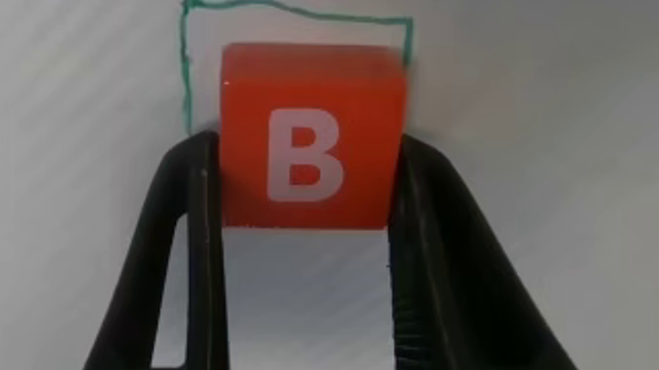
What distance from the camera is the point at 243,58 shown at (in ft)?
0.362

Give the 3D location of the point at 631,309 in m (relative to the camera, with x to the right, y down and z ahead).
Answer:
(0.066, 0.028, 0.157)

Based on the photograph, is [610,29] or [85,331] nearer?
[610,29]

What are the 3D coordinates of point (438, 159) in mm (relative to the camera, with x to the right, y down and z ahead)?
(18, -4, 114)

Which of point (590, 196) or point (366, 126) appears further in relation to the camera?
point (590, 196)

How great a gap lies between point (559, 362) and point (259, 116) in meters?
0.055

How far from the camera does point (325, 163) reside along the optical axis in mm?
112

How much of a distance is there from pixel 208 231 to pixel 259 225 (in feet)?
0.061

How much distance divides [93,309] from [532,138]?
0.099 m

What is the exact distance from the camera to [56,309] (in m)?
0.143

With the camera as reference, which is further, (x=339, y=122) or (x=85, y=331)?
(x=85, y=331)

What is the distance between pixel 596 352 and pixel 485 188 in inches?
2.20

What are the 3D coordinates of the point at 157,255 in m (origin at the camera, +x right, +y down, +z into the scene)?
(-0.026, 0.011, 0.098)

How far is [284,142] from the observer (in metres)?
0.109

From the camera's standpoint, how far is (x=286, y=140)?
0.109m

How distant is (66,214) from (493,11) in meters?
0.090

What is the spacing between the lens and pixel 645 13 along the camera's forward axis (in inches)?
4.76

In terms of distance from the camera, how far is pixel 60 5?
0.109 m

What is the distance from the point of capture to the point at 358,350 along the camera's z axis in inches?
6.18

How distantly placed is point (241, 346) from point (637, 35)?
0.335ft

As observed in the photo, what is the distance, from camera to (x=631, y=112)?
13.1 cm
